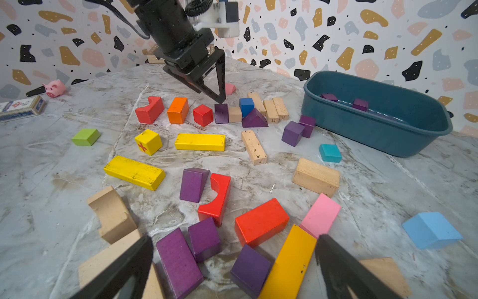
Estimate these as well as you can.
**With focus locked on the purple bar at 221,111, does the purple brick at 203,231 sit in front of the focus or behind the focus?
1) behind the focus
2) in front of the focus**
2) in front of the focus

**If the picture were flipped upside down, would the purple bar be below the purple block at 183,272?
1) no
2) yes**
2) yes

